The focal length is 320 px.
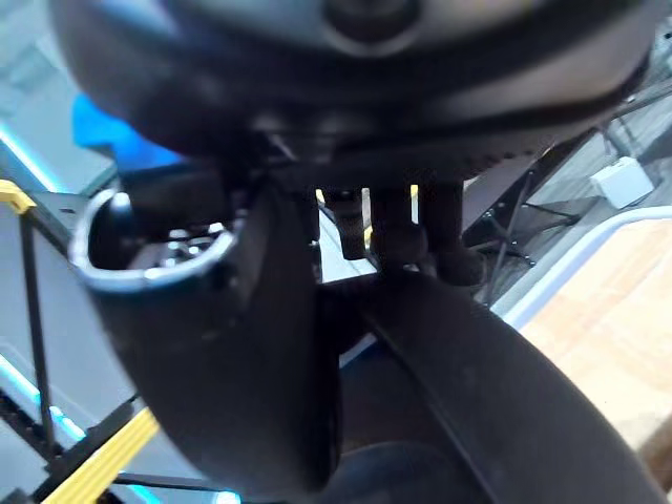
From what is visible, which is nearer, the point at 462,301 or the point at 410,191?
the point at 462,301

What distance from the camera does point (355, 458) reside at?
77 millimetres

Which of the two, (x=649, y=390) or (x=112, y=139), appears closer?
(x=112, y=139)

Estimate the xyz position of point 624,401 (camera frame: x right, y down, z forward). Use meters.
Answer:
(0.176, 0.089, 0.197)

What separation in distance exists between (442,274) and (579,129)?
0.063 meters

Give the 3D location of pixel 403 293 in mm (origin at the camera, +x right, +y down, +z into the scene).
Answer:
(15, 9, 77)

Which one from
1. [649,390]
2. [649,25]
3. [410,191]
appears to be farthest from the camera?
[649,390]

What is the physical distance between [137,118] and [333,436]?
0.248 ft

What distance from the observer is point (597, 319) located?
0.853ft

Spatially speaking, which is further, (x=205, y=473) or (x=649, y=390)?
(x=649, y=390)

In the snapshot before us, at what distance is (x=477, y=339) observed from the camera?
2.57 inches

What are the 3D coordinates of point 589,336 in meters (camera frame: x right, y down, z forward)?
(0.196, 0.062, 0.253)

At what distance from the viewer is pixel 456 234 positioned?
0.406ft

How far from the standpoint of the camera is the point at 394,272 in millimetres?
87

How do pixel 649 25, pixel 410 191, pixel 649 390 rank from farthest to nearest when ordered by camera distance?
1. pixel 649 390
2. pixel 410 191
3. pixel 649 25

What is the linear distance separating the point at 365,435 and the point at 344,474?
0.012 meters

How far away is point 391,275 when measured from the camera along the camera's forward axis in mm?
85

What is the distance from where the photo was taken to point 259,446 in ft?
0.203

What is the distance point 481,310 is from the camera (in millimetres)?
73

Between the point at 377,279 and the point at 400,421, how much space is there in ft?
0.109

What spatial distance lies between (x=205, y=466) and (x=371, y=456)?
0.119ft

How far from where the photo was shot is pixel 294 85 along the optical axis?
1.93 inches

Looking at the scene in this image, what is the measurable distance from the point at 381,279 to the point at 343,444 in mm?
41
